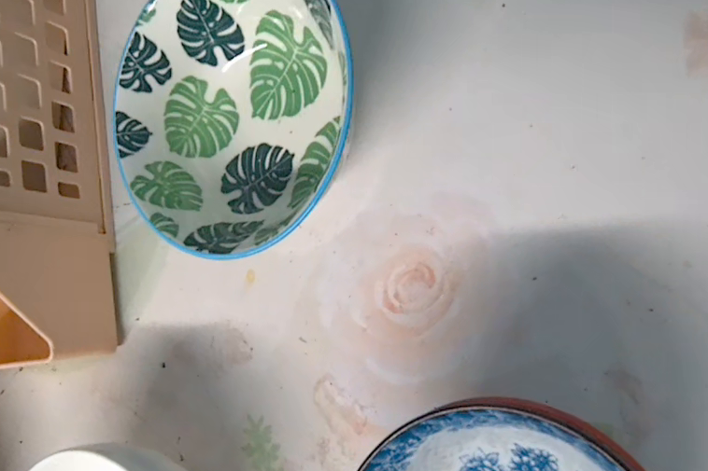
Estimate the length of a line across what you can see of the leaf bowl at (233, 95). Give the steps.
Physical span ~ 11.1 cm
Edge pixels: (115, 99), (351, 99)
Apparent span = 351 - 115 = 236 px
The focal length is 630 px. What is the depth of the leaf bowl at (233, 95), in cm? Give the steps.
Depth = focal length * physical span / apparent span = 630 * 11.1 / 236 = 29.6 cm
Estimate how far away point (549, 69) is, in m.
0.266
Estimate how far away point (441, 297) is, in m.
0.284
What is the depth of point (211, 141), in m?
0.320
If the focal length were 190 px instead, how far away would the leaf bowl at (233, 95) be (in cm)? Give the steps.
Depth = focal length * physical span / apparent span = 190 * 11.1 / 236 = 8.9 cm
